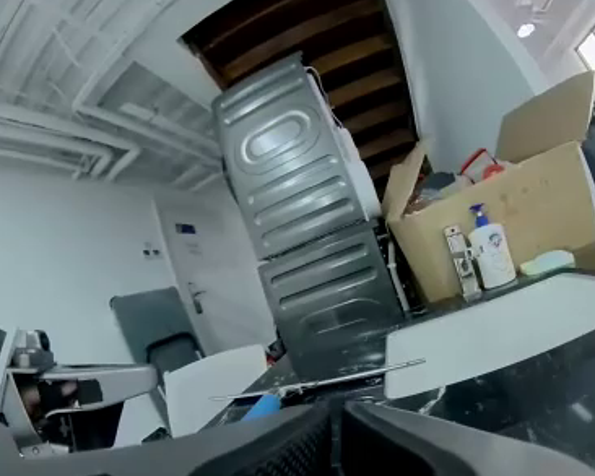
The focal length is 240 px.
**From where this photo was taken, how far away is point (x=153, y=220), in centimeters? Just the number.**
259.3

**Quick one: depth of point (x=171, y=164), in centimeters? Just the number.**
285.3

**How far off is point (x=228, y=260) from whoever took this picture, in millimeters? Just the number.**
3507

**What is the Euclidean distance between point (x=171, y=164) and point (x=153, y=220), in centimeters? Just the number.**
71.9

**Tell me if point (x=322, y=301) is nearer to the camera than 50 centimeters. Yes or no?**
No.

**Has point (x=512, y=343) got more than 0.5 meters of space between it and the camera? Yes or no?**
No.

